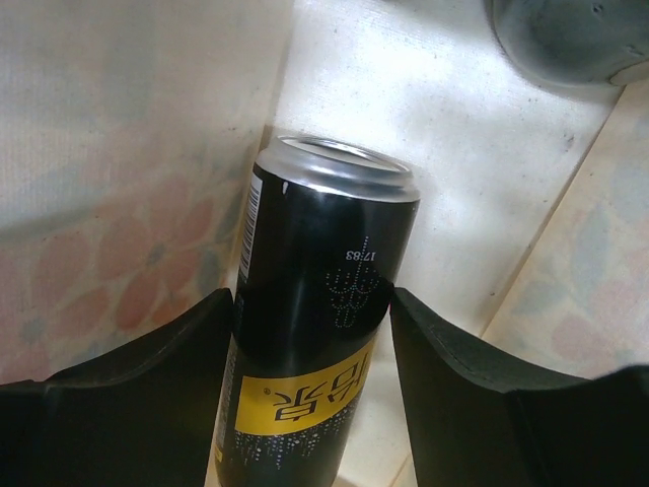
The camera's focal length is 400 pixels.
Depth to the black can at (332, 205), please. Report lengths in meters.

Somewhere near 0.109m.

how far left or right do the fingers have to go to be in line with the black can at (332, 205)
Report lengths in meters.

Close to 0.007m right.

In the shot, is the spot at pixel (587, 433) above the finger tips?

No.

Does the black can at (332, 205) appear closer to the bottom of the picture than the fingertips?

No.

